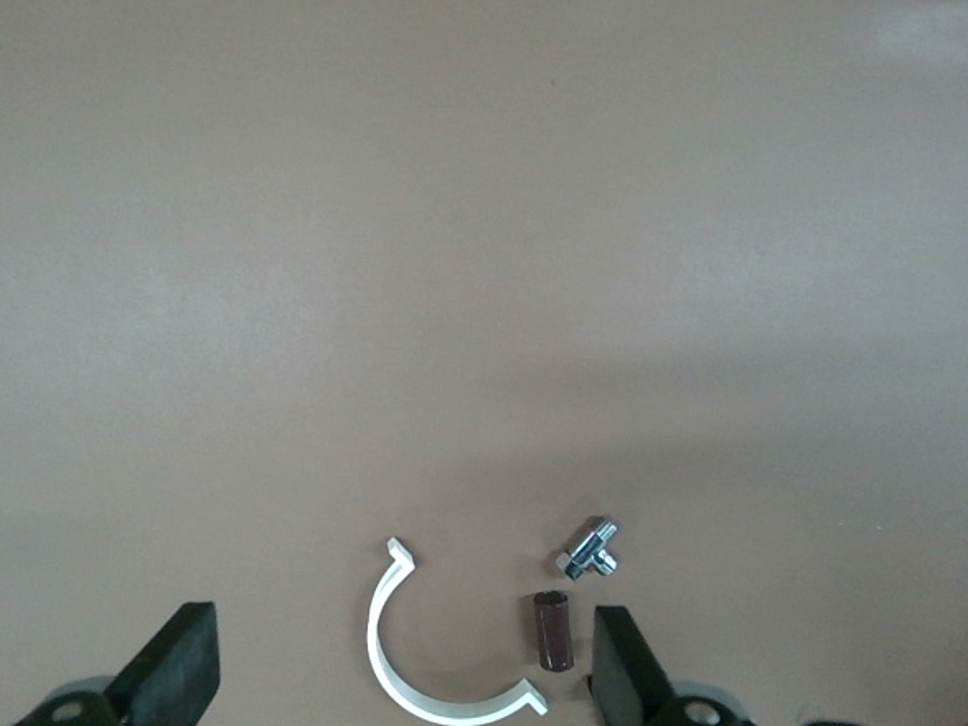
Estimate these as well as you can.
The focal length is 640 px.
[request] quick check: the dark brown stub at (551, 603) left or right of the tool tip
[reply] The dark brown stub at (551, 603)? right.
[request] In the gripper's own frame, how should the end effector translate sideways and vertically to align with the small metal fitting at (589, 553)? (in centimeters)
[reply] Move the gripper 13 cm right and 10 cm down.
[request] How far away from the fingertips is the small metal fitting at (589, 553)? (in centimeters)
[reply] My estimate: 41 cm.
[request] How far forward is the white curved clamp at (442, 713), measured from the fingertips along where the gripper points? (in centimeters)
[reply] About 37 cm, forward only.
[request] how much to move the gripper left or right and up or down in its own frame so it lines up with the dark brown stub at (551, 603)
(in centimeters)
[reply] To center the dark brown stub at (551, 603) on the tool axis, the gripper moves 10 cm right and 14 cm down.
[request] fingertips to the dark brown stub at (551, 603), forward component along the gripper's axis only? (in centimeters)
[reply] Around 37 cm forward.
